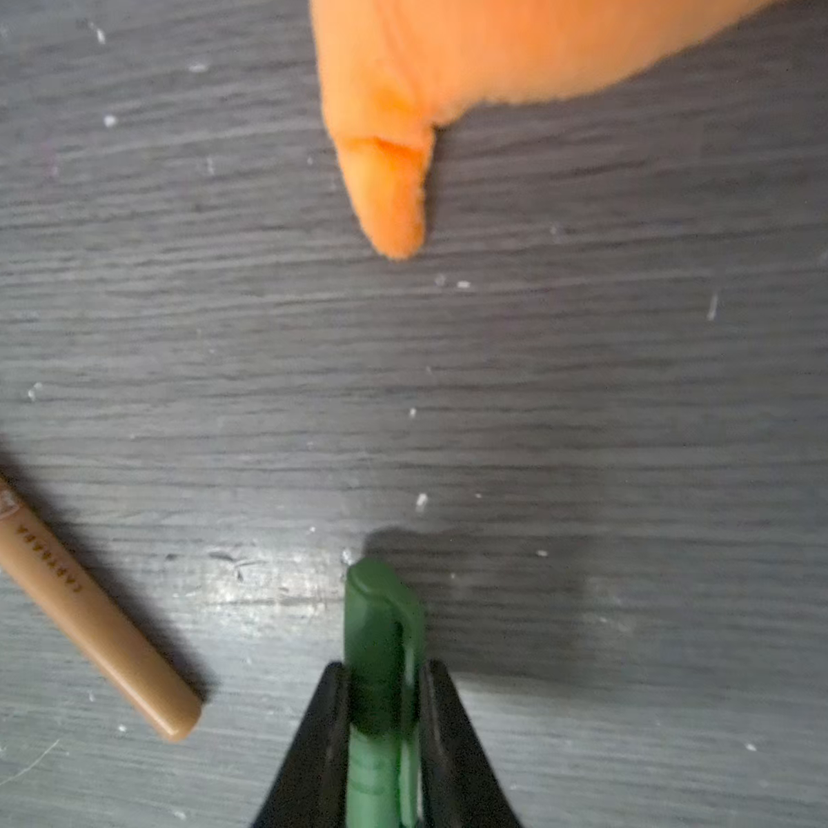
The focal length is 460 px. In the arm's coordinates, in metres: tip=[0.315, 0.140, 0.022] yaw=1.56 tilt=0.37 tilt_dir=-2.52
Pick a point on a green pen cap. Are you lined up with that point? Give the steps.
Green pen cap: pixel (381, 616)
Where the gripper would land: (381, 683)
Error right in the picture ≈ 0.000 m
Error up in the picture ≈ 0.016 m
Picture right, in the arm's axes = (cos(yaw), sin(yaw)) = (cos(1.56), sin(1.56)) = (0.011, 1.000)
Picture up, in the arm's axes = (-sin(yaw), cos(yaw)) = (-1.000, 0.011)
Move = error right * picture right + error up * picture up = 0.000 * (0.011, 1.000) + 0.016 * (-1.000, 0.011) = (-0.016, 0.000) m
New position = tip + move = (0.315, 0.140) + (-0.016, 0.000) = (0.299, 0.140) m
Distance to move = sqrt((-0.016)^2 + 0.000^2) = 0.016 m
Lined up (within 0.02 m)? 0.016 < 0.02, so yes
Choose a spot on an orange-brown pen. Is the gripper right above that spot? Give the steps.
Orange-brown pen: pixel (41, 559)
Where the gripper would land: (381, 683)
Error right in the picture ≈ -0.082 m
Error up in the picture ≈ 0.017 m
Picture right, in the arm's axes = (cos(yaw), sin(yaw)) = (cos(1.56), sin(1.56)) = (0.011, 1.000)
Picture up, in the arm's axes = (-sin(yaw), cos(yaw)) = (-1.000, 0.011)
Move = error right * picture right + error up * picture up = -0.082 * (0.011, 1.000) + 0.017 * (-1.000, 0.011) = (-0.018, -0.082) m
New position = tip + move = (0.315, 0.140) + (-0.018, -0.082) = (0.297, 0.058) m
Distance to move = sqrt((-0.018)^2 + (-0.082)^2) = 0.084 m
Lined up (within 0.02 m)? 0.084 >= 0.02, so no
